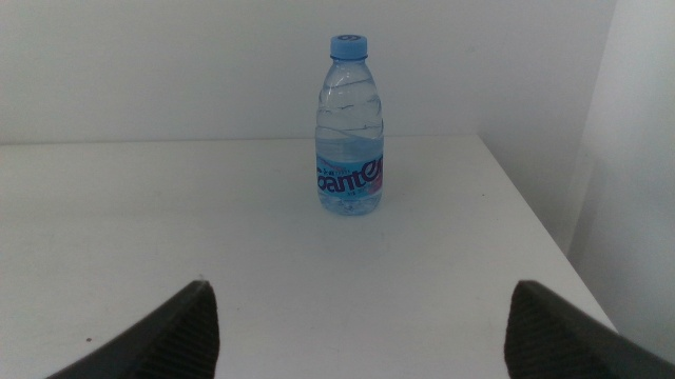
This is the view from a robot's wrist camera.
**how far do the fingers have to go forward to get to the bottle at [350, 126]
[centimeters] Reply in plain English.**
Only counting the approach direction, the bottle at [350, 126] is forward of the fingertip plane by 31.0 cm.

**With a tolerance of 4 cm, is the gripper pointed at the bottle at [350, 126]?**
yes

